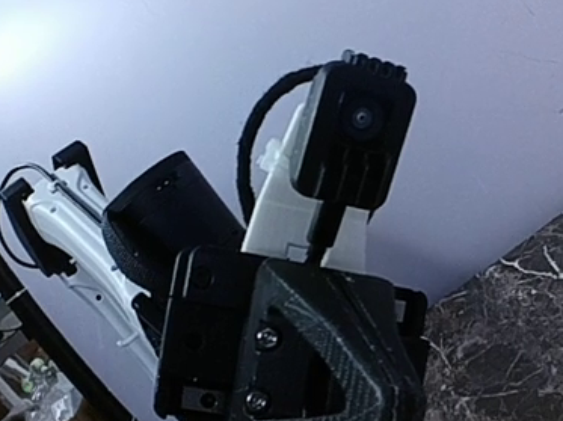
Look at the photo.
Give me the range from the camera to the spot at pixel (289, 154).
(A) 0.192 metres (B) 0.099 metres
(A)
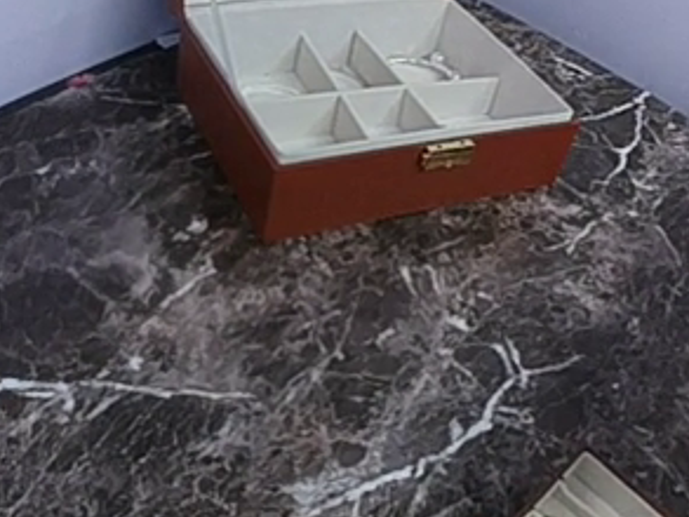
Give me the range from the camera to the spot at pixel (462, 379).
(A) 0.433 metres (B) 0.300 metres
(A)
